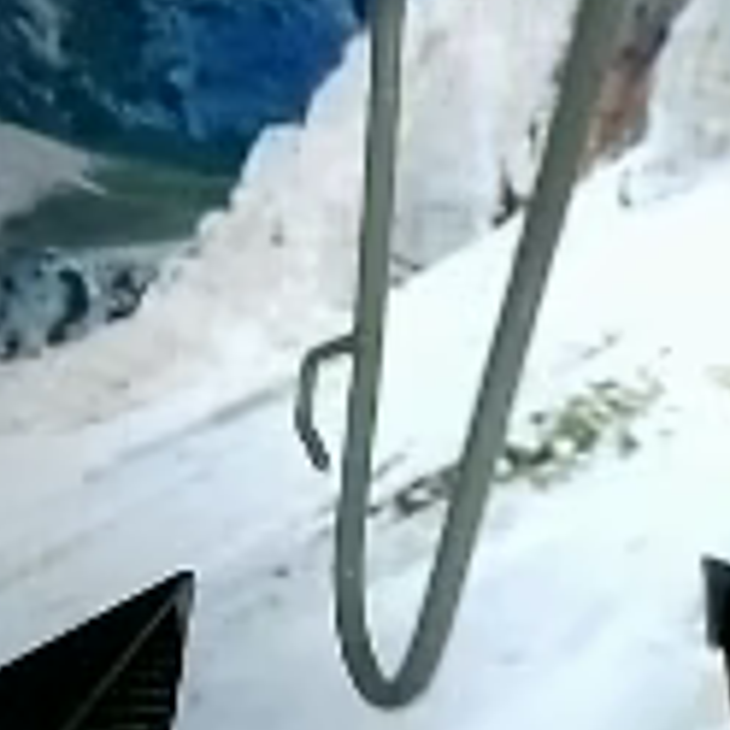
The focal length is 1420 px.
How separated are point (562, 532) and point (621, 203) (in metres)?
0.068

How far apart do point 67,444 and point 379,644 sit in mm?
84

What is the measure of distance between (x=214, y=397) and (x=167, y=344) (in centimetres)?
1.6

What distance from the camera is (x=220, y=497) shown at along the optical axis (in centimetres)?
31.0

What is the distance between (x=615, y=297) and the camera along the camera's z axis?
0.285m

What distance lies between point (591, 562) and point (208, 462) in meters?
0.086

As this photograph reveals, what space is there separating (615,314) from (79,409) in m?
0.121

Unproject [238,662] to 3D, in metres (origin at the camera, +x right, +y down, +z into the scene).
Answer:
(-0.028, 0.065, 0.309)

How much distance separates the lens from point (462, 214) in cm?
29.4

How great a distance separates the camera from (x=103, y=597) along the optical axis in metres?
0.319

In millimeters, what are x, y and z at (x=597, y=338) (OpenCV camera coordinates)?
(47, -5, 286)

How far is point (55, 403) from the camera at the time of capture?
321 millimetres

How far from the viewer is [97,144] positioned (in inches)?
12.41

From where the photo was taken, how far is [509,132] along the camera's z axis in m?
0.290

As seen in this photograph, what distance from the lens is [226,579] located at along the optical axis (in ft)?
1.016

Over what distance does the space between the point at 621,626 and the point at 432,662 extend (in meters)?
0.041

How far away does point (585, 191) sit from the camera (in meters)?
0.286

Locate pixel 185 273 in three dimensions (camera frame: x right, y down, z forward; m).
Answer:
(-0.039, -0.020, 0.311)
